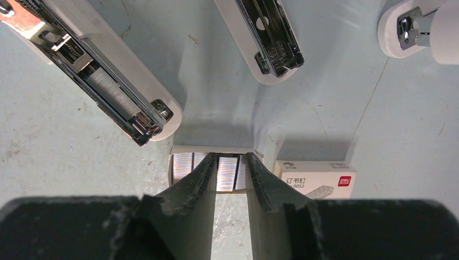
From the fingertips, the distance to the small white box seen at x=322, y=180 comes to sixty-five millimetres.
